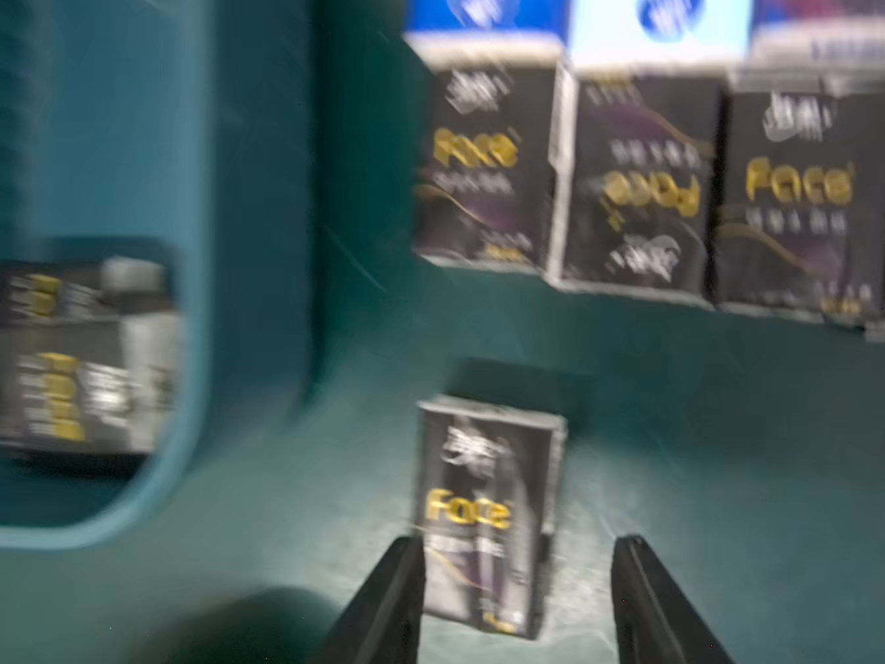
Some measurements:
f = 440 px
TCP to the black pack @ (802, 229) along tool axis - 6 centimeters
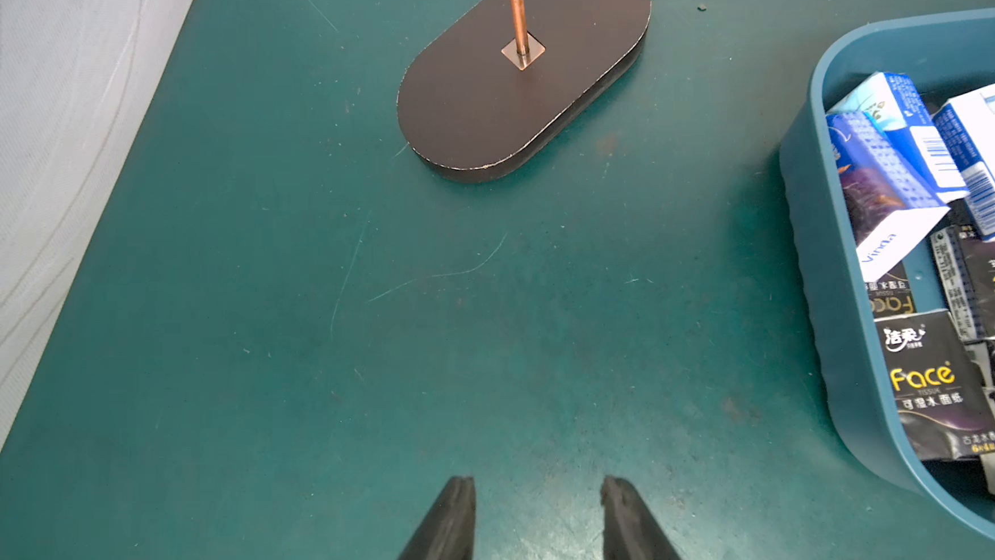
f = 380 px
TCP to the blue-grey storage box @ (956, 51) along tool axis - 19 centimeters
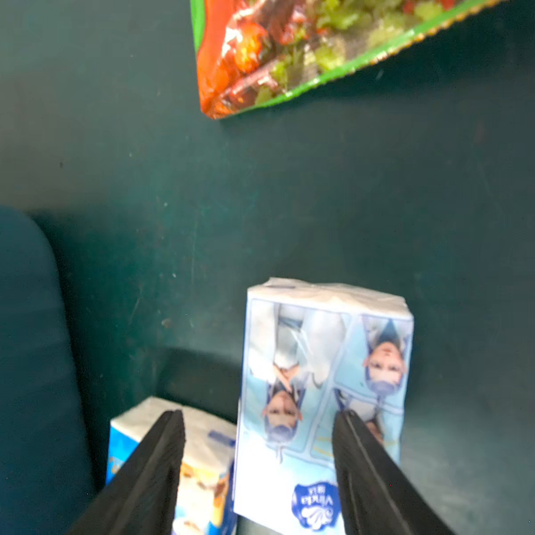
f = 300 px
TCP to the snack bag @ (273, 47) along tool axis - 6 centimeters
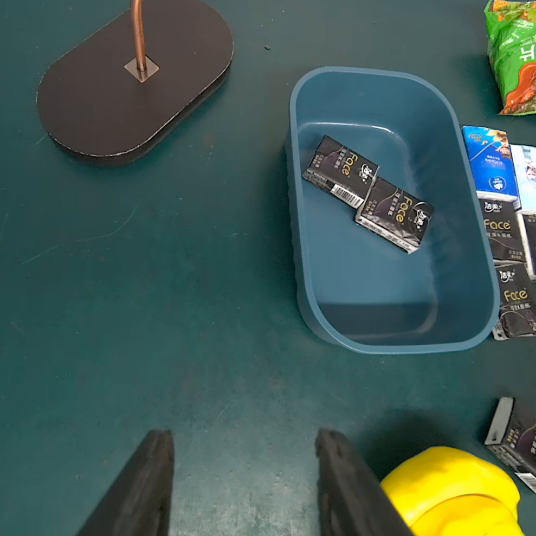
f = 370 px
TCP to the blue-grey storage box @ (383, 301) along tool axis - 22 centimeters
